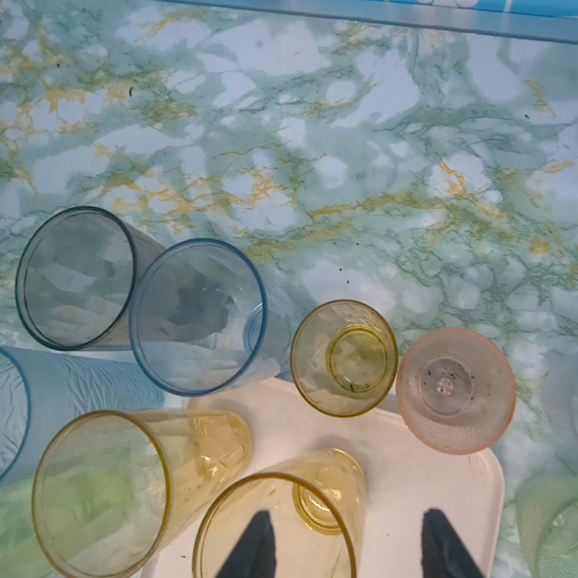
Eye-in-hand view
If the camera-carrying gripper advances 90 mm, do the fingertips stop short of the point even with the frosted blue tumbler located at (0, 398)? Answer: yes
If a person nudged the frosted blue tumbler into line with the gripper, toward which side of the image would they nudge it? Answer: right
